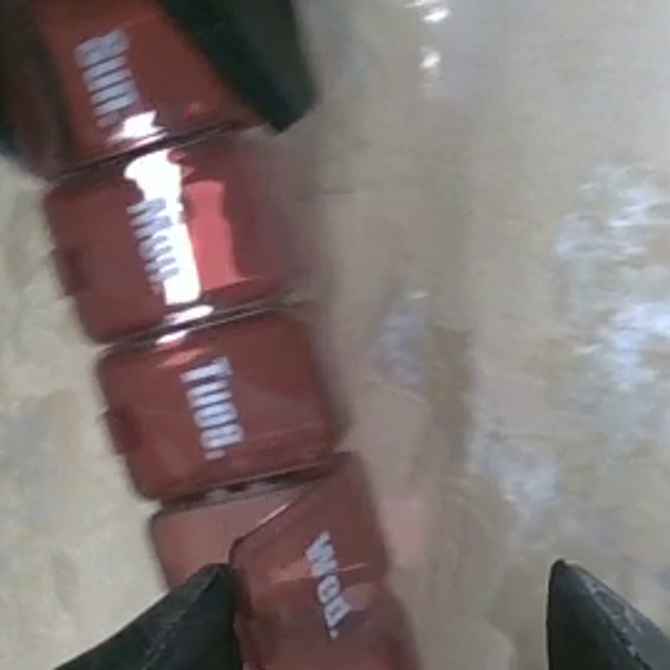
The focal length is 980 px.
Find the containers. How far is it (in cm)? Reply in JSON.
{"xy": [202, 418], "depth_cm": 16.1}
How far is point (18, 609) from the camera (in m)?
0.23
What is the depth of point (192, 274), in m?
0.16
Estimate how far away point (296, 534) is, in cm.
16.6
